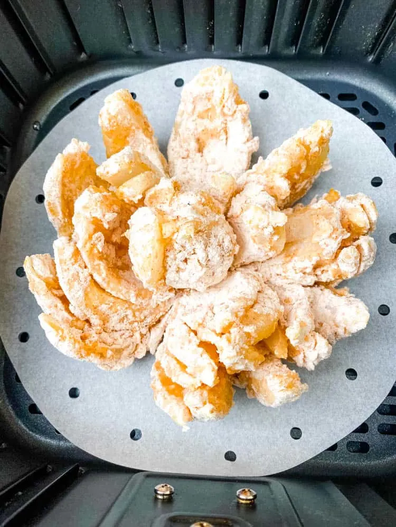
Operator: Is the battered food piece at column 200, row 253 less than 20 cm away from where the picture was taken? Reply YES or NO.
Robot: NO
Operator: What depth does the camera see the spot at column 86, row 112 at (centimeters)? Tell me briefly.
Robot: Roughly 40.9 cm from the viewpoint.
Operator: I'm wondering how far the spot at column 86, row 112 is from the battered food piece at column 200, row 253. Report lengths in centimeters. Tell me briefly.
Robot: 14.0 cm or so.
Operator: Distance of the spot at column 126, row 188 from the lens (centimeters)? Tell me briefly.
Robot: Approximately 32.4 cm.
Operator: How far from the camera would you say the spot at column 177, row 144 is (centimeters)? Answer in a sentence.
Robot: That's 37.2 cm.
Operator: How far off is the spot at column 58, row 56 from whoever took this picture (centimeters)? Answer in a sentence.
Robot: It's 41.5 cm away.
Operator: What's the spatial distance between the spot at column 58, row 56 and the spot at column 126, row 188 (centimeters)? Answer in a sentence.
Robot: It's about 13.4 cm.
